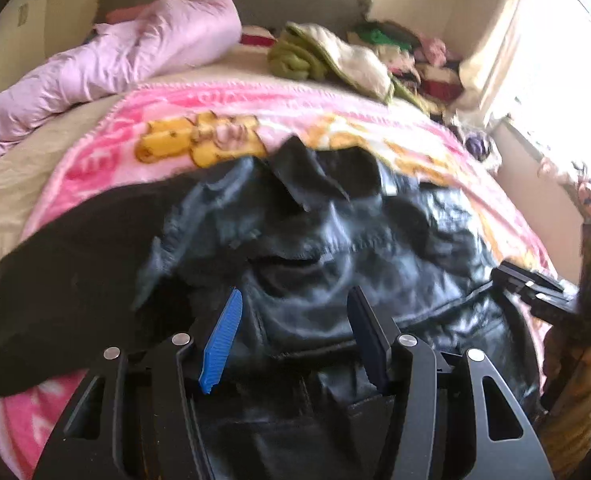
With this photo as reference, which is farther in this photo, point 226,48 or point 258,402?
point 226,48

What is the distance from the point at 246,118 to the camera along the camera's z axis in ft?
1.300

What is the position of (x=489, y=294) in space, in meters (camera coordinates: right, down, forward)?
(0.272, 0.078, 0.258)

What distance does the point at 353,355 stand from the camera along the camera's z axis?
17.5cm

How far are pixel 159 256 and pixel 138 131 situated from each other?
10.53 inches

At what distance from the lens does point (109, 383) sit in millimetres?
46

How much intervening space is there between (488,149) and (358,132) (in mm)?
1488

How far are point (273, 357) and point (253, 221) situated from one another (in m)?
0.134

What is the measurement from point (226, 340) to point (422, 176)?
1.545 feet

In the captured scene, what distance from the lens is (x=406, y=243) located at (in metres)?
0.259

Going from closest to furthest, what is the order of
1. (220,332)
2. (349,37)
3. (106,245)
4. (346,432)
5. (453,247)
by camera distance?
(220,332) < (346,432) < (106,245) < (453,247) < (349,37)

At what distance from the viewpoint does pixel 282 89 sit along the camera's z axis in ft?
1.838

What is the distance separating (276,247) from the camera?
188mm

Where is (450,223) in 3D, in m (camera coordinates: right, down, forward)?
(0.206, -0.020, 0.276)

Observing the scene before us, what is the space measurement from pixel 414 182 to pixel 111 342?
456mm

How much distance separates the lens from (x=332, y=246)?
0.716 feet

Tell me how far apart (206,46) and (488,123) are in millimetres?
1969

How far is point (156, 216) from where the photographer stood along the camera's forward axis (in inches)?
7.30

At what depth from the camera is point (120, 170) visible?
257mm

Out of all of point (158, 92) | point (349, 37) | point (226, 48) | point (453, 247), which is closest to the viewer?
point (453, 247)

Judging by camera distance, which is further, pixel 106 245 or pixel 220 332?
pixel 106 245

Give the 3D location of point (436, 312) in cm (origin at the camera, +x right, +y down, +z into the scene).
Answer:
(14.6, 7.6, 21.6)

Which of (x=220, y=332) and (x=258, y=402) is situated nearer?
(x=220, y=332)
